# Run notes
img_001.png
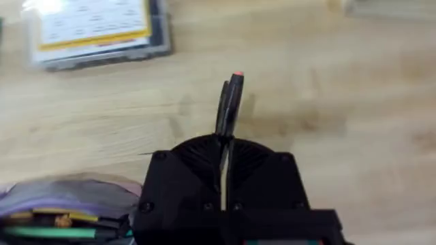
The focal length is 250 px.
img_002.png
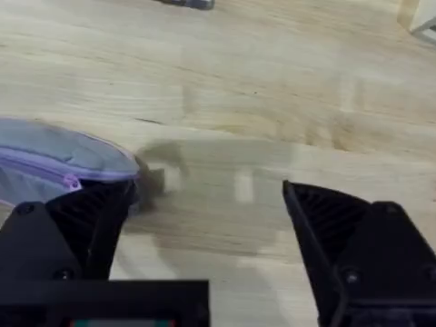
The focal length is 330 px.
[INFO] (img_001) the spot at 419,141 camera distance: 33cm
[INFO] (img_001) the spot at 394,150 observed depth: 33cm
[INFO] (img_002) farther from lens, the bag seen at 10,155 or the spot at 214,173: The spot at 214,173
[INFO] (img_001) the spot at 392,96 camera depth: 34cm
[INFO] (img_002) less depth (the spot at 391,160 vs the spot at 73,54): The spot at 73,54
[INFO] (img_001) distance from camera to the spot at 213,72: 36cm
